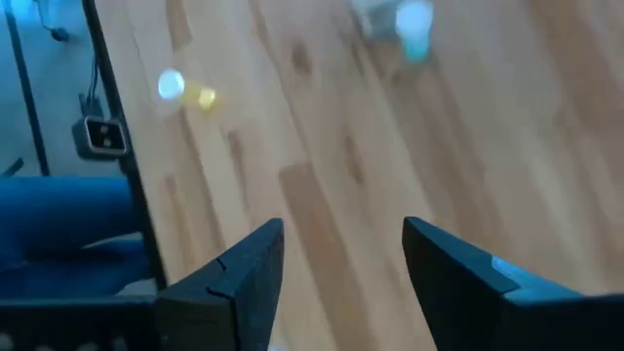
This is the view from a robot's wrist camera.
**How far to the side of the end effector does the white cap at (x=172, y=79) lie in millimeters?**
left by 155 mm

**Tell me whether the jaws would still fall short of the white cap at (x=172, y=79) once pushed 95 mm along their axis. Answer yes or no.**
yes

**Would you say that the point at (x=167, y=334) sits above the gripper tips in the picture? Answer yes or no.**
no

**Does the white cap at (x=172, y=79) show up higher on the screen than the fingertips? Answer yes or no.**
yes

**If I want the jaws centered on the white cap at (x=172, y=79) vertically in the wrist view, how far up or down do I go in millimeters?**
up by 36 mm

